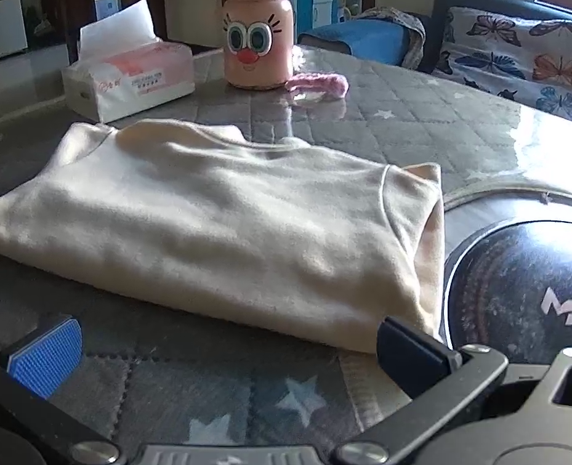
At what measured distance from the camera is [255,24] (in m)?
0.455

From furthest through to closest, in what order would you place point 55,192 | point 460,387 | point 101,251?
point 55,192
point 101,251
point 460,387

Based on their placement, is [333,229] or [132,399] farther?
[333,229]

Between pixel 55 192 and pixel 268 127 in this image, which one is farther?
pixel 268 127

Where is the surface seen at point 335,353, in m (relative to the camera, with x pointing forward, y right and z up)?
(0.204, 0.023, -0.055)

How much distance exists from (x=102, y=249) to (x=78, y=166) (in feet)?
0.315

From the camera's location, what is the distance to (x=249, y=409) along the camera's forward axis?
18.0cm

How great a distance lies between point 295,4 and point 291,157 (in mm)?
3200

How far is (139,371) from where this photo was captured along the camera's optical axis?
0.192 meters

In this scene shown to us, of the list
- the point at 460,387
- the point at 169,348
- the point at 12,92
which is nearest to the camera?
the point at 460,387

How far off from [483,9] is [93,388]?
193.9cm

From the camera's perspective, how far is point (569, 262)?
0.263 m

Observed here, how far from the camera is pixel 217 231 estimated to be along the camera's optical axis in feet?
0.776

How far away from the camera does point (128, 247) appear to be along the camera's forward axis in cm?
23.2

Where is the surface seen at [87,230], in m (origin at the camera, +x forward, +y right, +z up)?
(0.240, -0.111, 0.000)

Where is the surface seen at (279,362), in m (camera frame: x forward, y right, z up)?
(0.201, -0.002, -0.058)

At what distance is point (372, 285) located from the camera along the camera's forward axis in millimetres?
211

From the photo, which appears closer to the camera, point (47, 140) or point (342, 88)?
point (47, 140)

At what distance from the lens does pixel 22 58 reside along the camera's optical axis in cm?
358.2

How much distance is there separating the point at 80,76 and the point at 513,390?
444 mm

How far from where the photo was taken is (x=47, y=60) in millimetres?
3511

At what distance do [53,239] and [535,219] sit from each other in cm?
32.4

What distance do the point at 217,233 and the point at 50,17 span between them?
185.79 inches
